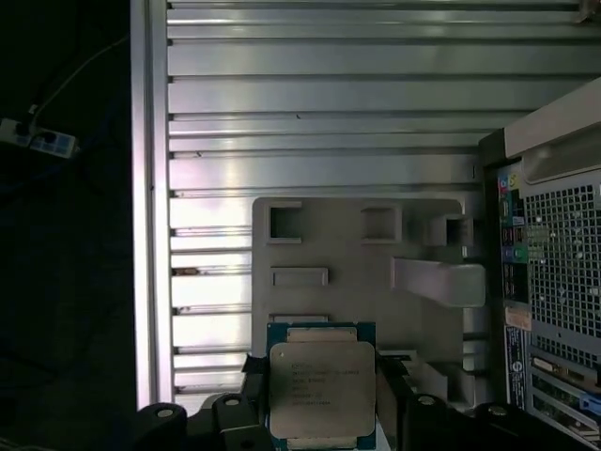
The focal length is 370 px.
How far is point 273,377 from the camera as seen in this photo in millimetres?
149

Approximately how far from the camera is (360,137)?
0.391 metres

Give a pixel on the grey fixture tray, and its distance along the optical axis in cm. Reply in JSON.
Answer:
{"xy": [357, 255], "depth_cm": 37.9}

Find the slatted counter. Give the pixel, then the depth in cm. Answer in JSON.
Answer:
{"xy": [329, 94], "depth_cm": 39.2}

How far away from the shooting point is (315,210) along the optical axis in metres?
0.380

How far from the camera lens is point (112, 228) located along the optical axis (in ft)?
3.843

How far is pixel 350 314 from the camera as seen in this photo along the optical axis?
0.377m

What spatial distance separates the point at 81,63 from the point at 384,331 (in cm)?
130.6

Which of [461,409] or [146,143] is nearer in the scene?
[461,409]

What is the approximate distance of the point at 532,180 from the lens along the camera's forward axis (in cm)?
32.7

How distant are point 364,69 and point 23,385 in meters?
1.366

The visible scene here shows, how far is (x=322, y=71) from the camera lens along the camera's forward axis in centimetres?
39.2

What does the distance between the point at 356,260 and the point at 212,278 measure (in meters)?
0.147

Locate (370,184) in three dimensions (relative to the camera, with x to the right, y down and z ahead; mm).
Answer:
(75, -48, 390)

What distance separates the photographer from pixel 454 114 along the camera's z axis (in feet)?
1.312

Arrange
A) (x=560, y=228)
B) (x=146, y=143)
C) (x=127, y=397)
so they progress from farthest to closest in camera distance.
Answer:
(x=127, y=397) → (x=146, y=143) → (x=560, y=228)

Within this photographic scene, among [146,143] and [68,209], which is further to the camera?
[68,209]

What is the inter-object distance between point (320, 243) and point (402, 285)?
0.089 meters

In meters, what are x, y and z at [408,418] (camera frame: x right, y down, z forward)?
(0.032, 0.055, 0.108)
